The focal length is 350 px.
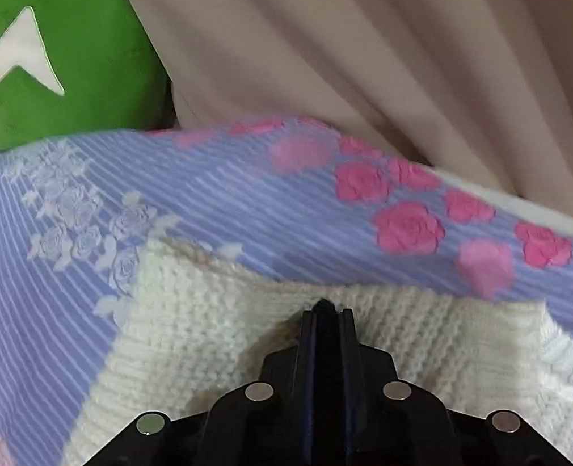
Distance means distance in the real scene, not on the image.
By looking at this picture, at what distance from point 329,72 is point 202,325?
0.182 metres

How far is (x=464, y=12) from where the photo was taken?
135 millimetres

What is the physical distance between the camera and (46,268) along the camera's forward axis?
0.540ft

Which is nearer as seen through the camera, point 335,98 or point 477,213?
point 477,213

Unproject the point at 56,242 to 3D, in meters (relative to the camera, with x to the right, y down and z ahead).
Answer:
(-0.135, 0.005, 0.174)

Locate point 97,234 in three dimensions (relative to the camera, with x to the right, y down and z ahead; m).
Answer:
(-0.100, 0.001, 0.167)

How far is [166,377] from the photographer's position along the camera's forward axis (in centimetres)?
11.7

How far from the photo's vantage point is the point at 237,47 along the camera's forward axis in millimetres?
246

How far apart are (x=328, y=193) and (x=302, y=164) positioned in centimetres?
2.9

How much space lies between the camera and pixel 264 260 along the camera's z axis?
14.7 cm

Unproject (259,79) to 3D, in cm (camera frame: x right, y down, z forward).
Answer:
(-2.4, -12.1, 26.1)

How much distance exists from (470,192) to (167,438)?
0.184m

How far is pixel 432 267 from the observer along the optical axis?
0.138m

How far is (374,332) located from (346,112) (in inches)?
6.65

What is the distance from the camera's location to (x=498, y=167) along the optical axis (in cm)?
19.0

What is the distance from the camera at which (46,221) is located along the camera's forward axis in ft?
0.613

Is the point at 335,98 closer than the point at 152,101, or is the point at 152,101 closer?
the point at 335,98

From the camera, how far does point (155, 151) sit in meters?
0.208

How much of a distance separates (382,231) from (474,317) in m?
0.058

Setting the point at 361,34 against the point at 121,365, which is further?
the point at 361,34

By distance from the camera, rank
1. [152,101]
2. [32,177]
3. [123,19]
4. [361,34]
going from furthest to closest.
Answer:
1. [152,101]
2. [123,19]
3. [32,177]
4. [361,34]

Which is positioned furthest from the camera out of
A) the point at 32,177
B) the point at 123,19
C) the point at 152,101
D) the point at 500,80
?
the point at 152,101
